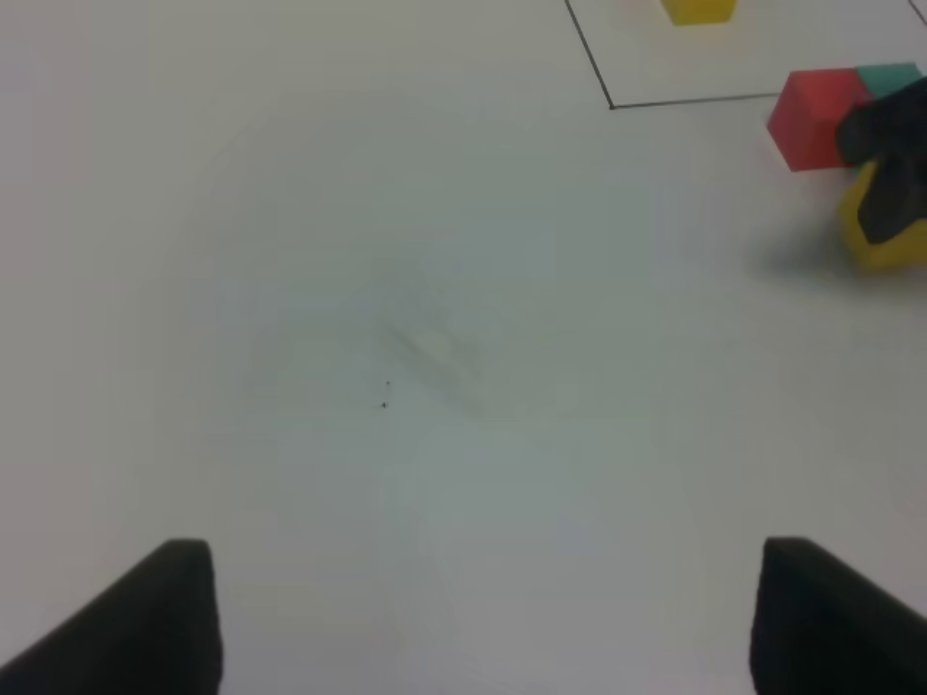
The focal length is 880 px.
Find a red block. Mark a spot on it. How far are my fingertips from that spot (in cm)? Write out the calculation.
Where the fingertips would meet: at (495, 567), depth ~ 12.4 cm
Red block: at (814, 118), depth ~ 47.8 cm
Forward = object depth - fingertip depth = 47.8 - 12.4 = 35.4 cm
Right of the fingertips ~ 18.2 cm
Down from the fingertips ~ -15.7 cm
Distance = sqrt(forward**2 + right**2 + down**2) = sqrt(35.4**2 + 18.2**2 + (-15.7)**2) = 42.8 cm
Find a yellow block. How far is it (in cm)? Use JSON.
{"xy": [884, 246], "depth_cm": 45.7}
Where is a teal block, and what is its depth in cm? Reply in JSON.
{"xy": [887, 80], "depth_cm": 49.3}
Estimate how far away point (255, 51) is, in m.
0.53
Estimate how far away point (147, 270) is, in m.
0.43
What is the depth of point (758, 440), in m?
0.40
